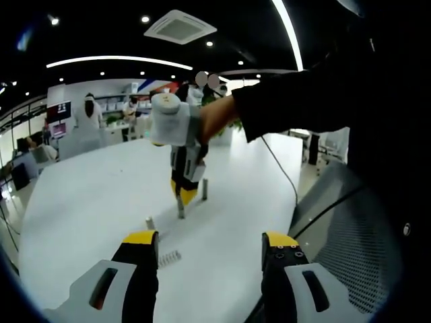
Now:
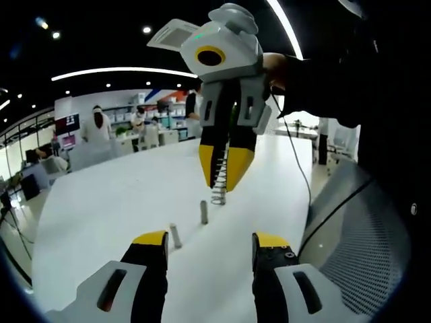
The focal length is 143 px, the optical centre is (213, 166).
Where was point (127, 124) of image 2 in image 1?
[119, 113]
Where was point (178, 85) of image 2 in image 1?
[173, 77]
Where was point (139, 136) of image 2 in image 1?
[129, 126]
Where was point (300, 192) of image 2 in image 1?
[286, 190]
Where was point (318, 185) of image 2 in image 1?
[306, 184]
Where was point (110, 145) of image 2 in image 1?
[99, 134]
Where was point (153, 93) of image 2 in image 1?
[147, 83]
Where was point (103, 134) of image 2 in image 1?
[93, 123]
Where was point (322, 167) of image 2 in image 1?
[311, 167]
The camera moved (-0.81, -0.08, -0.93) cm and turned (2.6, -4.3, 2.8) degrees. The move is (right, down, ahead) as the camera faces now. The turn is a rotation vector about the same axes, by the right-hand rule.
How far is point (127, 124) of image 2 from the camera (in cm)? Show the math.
Same point in image 1: (119, 113)
Lens distortion: too large to triangulate
Depth by eye ≈ 458.3 cm
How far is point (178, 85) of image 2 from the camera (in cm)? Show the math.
Same point in image 1: (173, 77)
Lens distortion: too large to triangulate
Depth by eye ≈ 521.3 cm
